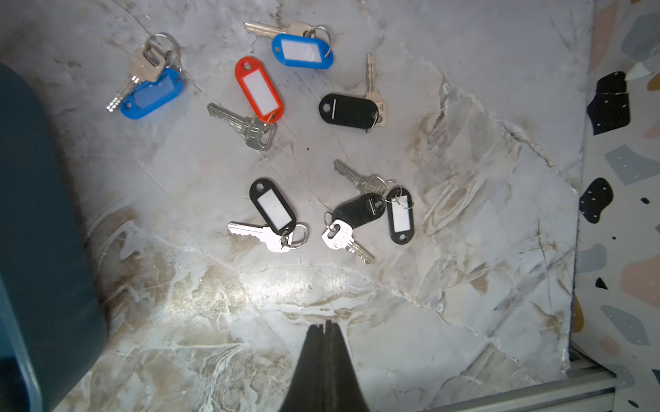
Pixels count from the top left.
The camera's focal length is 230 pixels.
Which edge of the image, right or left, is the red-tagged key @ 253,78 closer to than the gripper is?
left
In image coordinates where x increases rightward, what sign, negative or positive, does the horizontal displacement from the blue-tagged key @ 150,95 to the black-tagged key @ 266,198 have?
positive
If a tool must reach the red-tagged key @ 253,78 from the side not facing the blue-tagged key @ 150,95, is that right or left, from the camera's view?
right
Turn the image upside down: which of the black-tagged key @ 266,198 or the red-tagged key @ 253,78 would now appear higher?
the black-tagged key
